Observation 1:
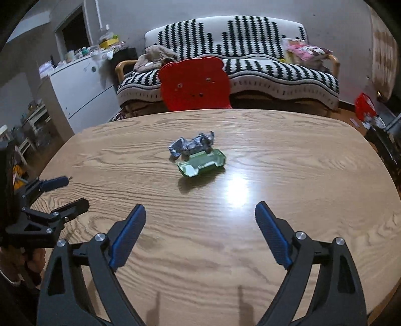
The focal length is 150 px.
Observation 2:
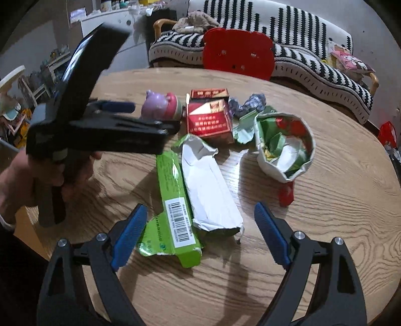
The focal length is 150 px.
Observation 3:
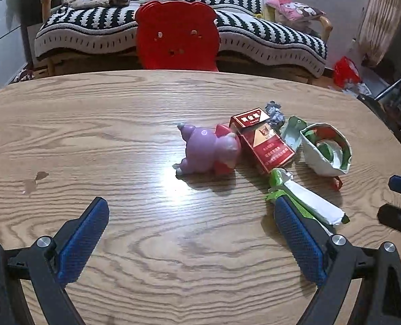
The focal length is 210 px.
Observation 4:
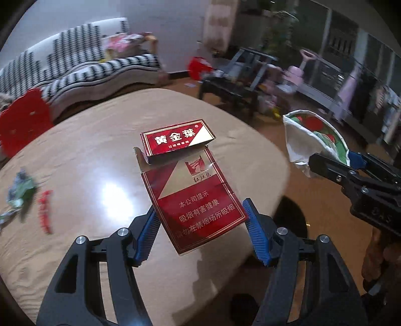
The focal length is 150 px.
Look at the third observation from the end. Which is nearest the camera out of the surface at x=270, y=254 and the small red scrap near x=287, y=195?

surface at x=270, y=254

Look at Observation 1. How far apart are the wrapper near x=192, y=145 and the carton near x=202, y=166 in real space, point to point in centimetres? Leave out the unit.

5.0

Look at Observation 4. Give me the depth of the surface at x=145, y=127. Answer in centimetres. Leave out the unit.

31.2

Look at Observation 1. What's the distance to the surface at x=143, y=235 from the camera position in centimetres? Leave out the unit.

19.6

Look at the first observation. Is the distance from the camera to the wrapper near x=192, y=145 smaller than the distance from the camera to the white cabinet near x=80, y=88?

yes

